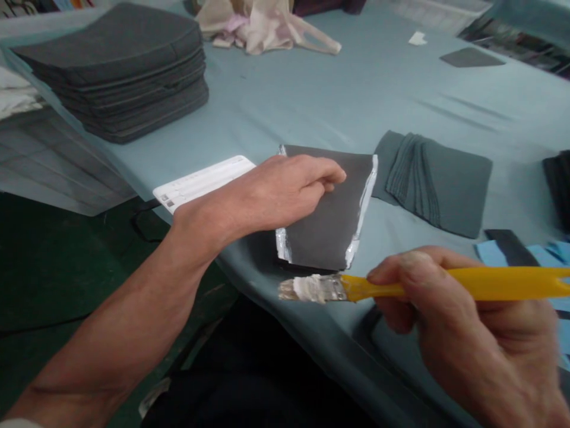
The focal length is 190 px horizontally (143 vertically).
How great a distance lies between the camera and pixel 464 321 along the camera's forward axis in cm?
9.7

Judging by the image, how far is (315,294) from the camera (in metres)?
0.15

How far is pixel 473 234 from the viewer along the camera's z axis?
1.073ft

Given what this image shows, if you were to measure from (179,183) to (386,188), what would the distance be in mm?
320

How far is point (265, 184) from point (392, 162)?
0.34m

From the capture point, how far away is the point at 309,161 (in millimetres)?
154

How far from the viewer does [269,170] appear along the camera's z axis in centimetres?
14.0

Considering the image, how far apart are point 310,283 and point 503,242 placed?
1.150 feet

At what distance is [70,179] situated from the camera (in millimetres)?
636

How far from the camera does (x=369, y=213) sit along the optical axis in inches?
11.92

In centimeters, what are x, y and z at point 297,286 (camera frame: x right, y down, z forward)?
(0.9, 8.0, 15.8)

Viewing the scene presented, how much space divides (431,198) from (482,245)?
10.9cm

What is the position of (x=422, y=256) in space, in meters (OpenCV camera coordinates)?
(0.073, 0.030, 0.113)

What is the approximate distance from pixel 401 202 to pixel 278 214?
0.878 ft

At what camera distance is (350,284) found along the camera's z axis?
0.14 meters

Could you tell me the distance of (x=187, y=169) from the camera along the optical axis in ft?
0.92

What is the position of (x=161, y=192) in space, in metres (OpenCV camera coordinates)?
(-0.159, -0.037, 0.221)
